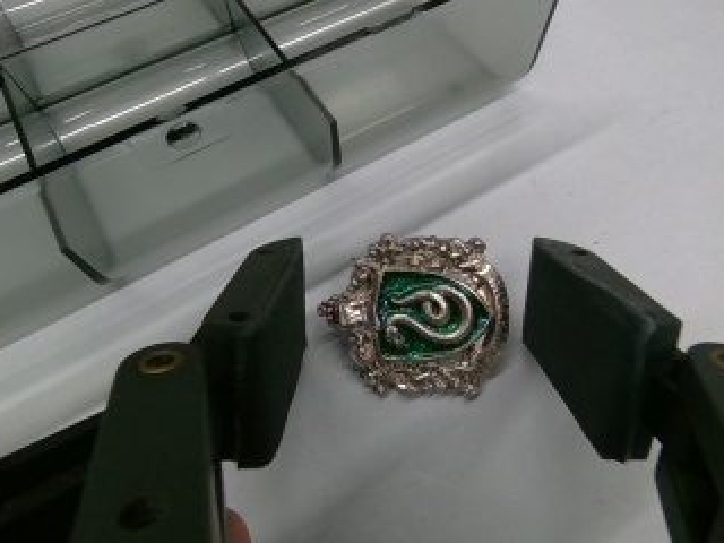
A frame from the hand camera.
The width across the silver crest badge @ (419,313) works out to 4.0 centimeters.
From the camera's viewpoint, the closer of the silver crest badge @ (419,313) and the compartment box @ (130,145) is the compartment box.
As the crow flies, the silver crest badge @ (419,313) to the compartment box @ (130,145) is 6.2 centimeters.
